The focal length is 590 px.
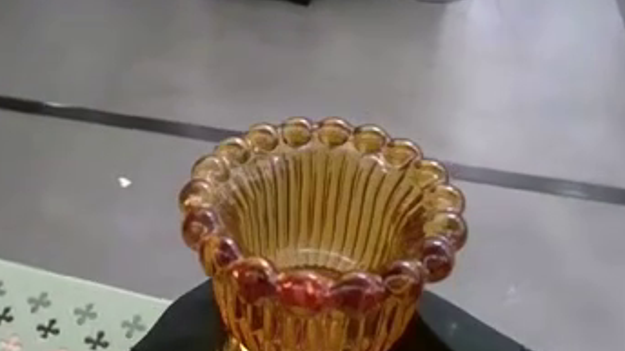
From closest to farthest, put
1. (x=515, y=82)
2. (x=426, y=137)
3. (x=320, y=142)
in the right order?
(x=320, y=142) < (x=426, y=137) < (x=515, y=82)

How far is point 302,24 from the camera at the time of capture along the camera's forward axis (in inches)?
95.77

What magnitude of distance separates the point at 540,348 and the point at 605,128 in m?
0.94

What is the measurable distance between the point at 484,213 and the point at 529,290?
263 millimetres

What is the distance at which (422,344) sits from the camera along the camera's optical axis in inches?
3.24

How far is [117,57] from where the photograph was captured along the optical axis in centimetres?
218.8

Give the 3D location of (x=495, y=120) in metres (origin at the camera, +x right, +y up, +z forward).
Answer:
(0.589, 0.176, 1.985)

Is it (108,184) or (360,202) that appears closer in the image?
(360,202)

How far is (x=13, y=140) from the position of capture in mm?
1782

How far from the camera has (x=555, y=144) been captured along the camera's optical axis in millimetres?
1897

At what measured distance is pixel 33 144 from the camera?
177.0cm

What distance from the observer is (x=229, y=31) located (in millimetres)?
2360

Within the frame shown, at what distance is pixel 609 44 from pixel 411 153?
8.615 ft

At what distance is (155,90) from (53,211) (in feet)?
2.08

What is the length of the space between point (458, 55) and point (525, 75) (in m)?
0.25

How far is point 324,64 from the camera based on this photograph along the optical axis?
7.193 feet

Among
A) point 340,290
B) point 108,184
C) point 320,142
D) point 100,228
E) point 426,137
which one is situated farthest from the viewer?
point 426,137

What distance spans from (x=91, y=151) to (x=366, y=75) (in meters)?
0.99

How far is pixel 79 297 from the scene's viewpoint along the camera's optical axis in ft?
0.56

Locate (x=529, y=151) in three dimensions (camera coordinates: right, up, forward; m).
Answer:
(0.659, 0.070, 1.867)

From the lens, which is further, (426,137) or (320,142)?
(426,137)

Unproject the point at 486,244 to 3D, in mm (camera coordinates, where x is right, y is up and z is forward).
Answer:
(444, -180, 1561)

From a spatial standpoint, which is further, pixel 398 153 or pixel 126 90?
pixel 126 90
